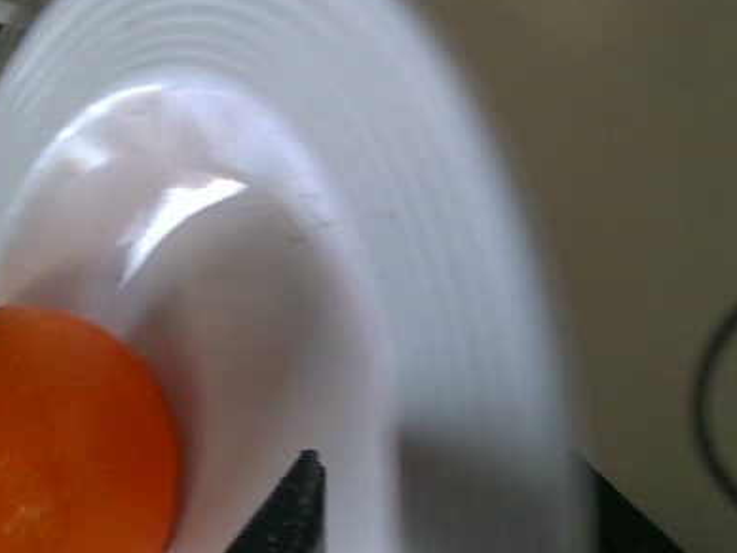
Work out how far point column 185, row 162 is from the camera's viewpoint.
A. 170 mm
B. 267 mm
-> A
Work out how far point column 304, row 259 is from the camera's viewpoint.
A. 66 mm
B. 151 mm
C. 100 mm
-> B
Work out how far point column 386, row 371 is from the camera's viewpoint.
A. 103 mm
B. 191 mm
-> A
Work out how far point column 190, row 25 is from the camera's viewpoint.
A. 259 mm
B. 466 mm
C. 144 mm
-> C
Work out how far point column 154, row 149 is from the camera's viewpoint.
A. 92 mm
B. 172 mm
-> B
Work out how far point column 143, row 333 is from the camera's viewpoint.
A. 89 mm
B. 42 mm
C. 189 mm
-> C
